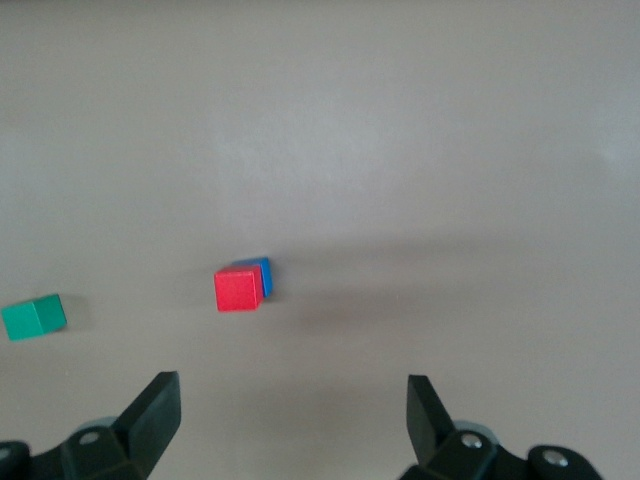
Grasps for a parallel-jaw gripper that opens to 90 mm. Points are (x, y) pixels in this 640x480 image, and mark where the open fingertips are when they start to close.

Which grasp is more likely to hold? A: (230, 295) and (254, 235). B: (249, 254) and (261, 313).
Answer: B

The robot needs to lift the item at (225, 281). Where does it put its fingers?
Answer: [[215, 265], [263, 308]]

